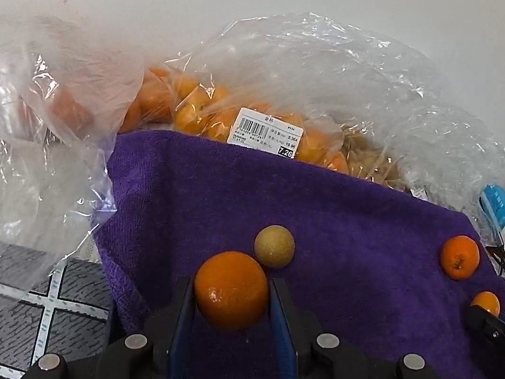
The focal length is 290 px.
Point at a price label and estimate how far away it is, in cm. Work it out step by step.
Location: (266, 132)
Edges: (233, 124), (298, 145)
Apparent size = √((298 - 233)² + (145 - 124)²) = 68 px
True size ≈ 5.8 cm
Depth = focal length × true size / apparent size = 290 × 5.8 / 68 = 24.7 cm
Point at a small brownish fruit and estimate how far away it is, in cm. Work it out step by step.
Location: (274, 246)
Edges: (274, 225), (274, 269)
Apparent size = 269 - 225 = 44 px
True size ≈ 2.5 cm
Depth = focal length × true size / apparent size = 290 × 2.5 / 44 = 16.5 cm
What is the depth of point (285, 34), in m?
0.23
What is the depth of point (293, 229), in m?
0.20
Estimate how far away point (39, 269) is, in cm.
12.1
